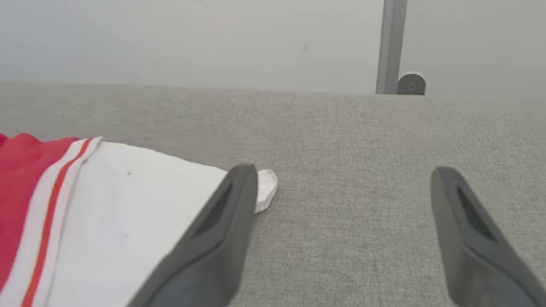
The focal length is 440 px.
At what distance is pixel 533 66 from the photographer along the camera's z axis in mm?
561

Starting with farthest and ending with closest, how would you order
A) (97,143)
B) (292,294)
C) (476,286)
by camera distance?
(97,143), (292,294), (476,286)

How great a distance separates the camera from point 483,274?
75mm

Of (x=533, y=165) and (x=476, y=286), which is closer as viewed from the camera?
(x=476, y=286)

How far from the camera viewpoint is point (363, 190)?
26.0 cm

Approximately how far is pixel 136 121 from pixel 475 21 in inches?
17.37

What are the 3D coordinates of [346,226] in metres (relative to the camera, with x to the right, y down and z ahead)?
(0.039, 0.039, 0.238)

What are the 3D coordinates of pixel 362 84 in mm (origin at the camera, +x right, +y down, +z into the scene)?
(116, -89, 558)

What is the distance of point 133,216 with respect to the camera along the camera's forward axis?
243mm

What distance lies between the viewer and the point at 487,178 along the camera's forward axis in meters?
0.27

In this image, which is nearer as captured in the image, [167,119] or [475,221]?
[475,221]

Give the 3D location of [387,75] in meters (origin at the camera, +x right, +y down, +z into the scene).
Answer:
(0.156, -0.106, 0.581)

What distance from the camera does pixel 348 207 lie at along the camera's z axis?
0.25 meters

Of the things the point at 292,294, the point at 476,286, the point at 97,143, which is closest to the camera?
the point at 476,286

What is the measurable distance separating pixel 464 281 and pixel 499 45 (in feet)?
1.86

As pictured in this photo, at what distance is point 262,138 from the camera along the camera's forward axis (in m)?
0.31

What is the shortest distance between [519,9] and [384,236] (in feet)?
1.49

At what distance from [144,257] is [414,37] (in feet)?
1.51

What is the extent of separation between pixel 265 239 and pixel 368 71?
1.207ft

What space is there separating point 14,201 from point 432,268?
21.9 cm

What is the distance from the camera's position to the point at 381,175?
0.887ft

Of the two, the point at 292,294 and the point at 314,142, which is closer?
the point at 292,294

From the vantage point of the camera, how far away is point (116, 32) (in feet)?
1.76
